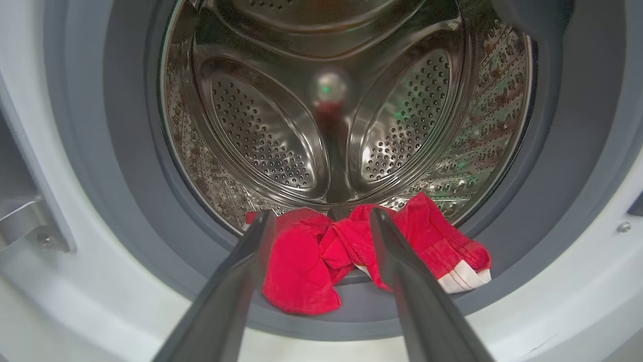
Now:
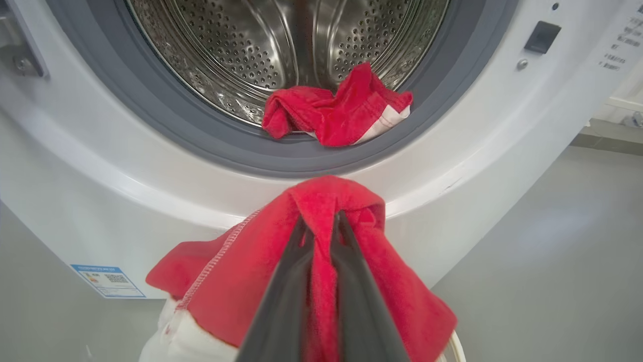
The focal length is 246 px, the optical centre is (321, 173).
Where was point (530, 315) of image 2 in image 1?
out of view
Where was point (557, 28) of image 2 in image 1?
out of view
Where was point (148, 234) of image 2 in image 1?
out of view
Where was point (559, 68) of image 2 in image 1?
out of view
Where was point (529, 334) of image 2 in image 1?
out of view
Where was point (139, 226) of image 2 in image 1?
out of view
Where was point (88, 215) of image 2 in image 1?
out of view
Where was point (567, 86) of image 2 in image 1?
out of view
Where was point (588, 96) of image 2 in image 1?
out of view
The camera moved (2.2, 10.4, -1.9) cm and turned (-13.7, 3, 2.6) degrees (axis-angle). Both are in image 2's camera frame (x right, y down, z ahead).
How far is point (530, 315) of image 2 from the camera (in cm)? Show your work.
In image 1: out of view, so can't triangulate
Depth ~ 47.4 cm
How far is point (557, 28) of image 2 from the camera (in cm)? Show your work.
In image 1: out of view, so can't triangulate
Depth ~ 17.9 cm
